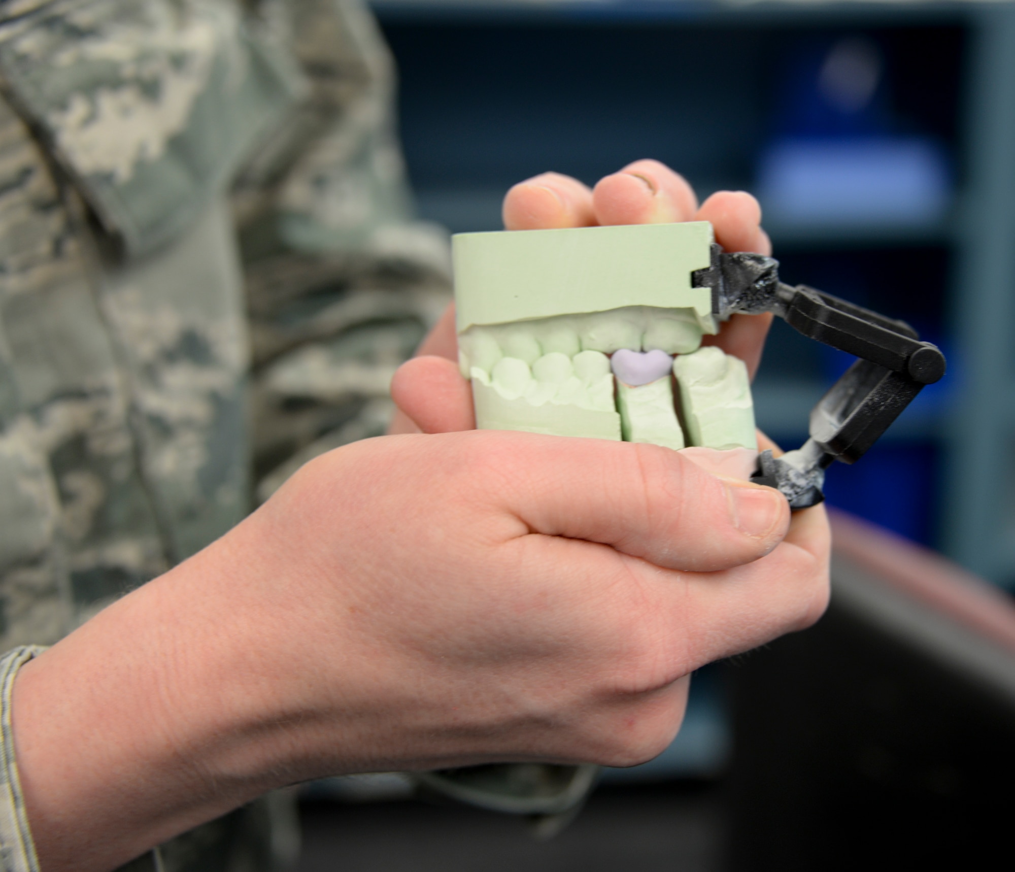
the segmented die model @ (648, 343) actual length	8.2cm
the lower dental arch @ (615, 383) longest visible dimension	5.2cm
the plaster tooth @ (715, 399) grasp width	1.3cm
